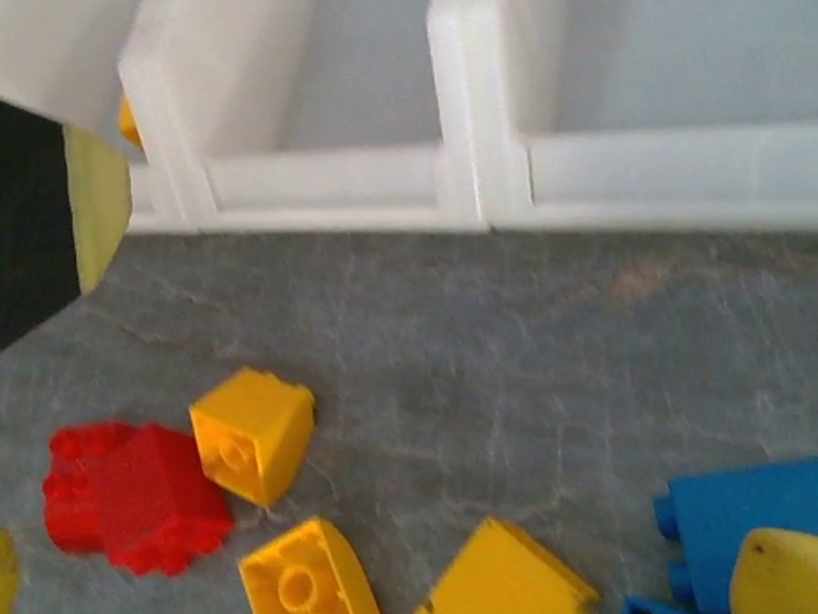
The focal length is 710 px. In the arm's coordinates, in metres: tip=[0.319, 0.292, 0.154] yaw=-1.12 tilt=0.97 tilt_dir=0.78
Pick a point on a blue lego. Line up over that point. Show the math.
Blue lego: at (713, 511)
Going straight down, the gripper lands at: (553, 597)
Offset right in the image: about 0.040 m
Offset up in the image: about 0.018 m
Image right, in the arm's axes = (cos(yaw), sin(yaw)) = (cos(-1.12), sin(-1.12)) = (0.436, -0.900)
Image up, in the arm's axes = (-sin(yaw), cos(yaw)) = (0.900, 0.436)
Move = offset right * image right + offset up * image up = 0.040 * (0.436, -0.900) + 0.018 * (0.900, 0.436) = (0.034, -0.028) m
Goal = tip + move = (0.319, 0.292) + (0.034, -0.028) = (0.353, 0.264) m
Distance to move = sqrt(0.034^2 + (-0.028)^2) = 0.044 m
Already lined up (within 0.02 m)? 0.044 >= 0.02, so no
